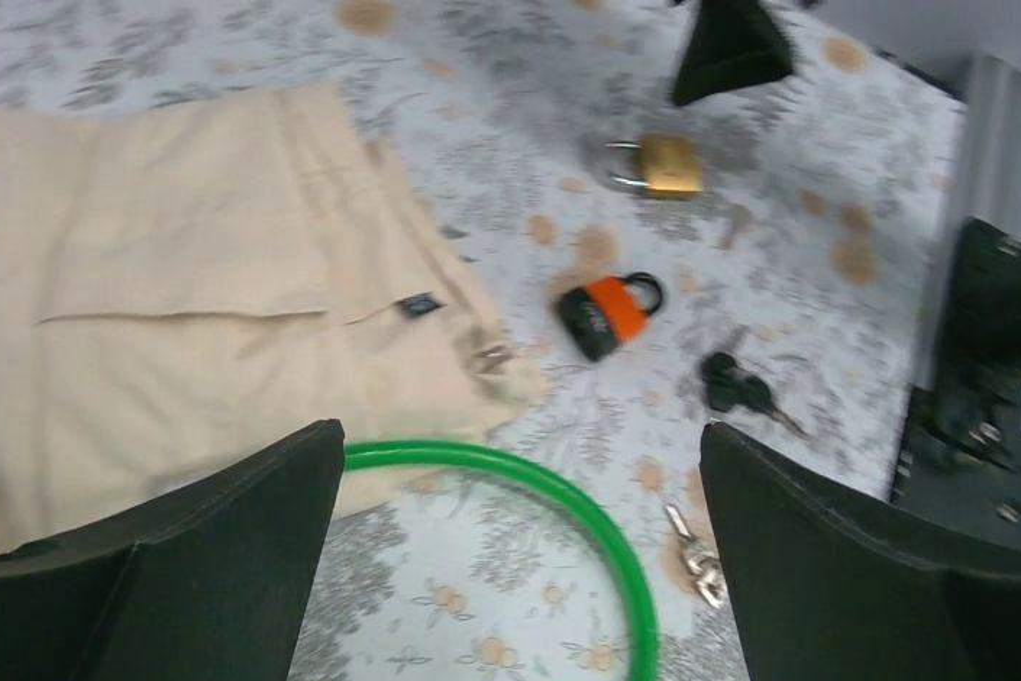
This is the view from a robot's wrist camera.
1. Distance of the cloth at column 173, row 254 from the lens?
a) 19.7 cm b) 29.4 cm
b) 29.4 cm
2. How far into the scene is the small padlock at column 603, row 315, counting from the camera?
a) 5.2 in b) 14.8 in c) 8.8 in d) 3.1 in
b) 14.8 in
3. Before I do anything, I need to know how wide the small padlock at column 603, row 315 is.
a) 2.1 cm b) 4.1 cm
b) 4.1 cm
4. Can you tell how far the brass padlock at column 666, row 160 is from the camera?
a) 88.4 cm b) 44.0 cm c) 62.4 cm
b) 44.0 cm
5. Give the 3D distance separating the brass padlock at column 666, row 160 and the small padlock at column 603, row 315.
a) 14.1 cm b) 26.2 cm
a) 14.1 cm
